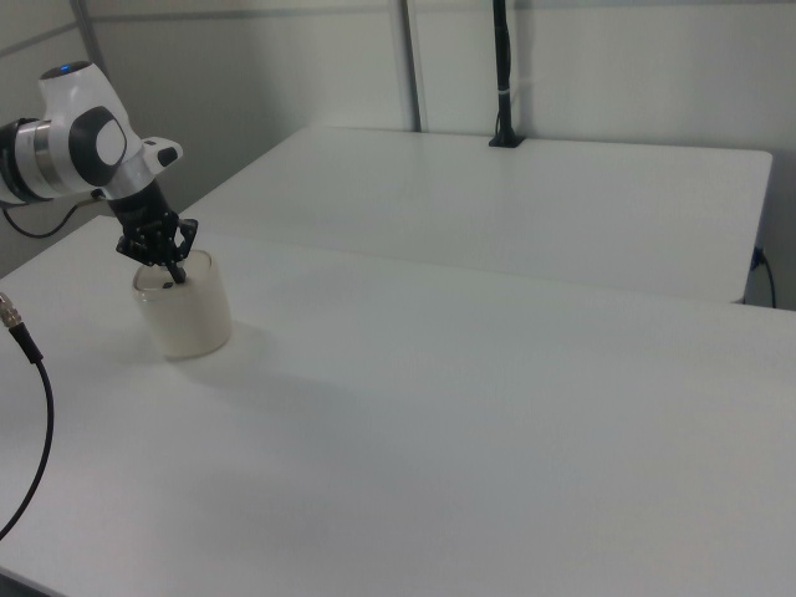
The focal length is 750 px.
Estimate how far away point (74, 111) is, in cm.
93.1
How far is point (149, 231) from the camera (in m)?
1.129
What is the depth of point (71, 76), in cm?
94.7
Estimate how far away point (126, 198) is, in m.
1.083
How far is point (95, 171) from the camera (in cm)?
93.0
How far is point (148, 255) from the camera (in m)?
1.179
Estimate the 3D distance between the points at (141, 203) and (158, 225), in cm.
5.9
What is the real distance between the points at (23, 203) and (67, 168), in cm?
10.1
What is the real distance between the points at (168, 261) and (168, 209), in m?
0.095
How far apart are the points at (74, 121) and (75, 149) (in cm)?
4.0
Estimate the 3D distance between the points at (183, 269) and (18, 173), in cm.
31.2
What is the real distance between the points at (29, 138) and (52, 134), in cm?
3.2
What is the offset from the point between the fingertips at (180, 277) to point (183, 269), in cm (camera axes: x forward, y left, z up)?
-1.8, -0.9, 1.3
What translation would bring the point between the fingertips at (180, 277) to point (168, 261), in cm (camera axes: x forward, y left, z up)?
-3.0, 1.1, 2.4
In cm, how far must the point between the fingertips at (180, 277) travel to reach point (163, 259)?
5.2
